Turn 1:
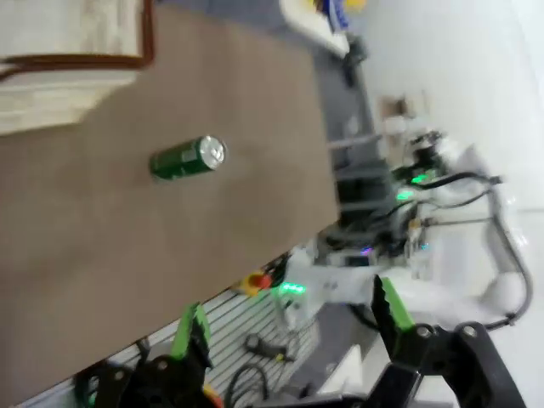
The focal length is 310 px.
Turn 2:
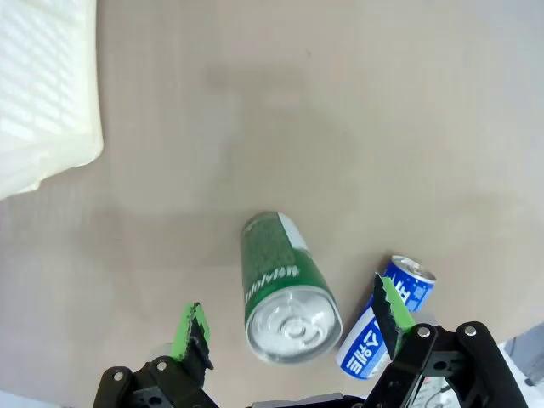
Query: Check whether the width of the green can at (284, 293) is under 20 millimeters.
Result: nope
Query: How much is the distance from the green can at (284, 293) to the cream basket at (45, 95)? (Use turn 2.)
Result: ~181 millimeters
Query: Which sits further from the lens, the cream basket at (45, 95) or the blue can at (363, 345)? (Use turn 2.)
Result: the blue can
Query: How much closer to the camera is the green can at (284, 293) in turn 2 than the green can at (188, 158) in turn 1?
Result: 267 millimeters
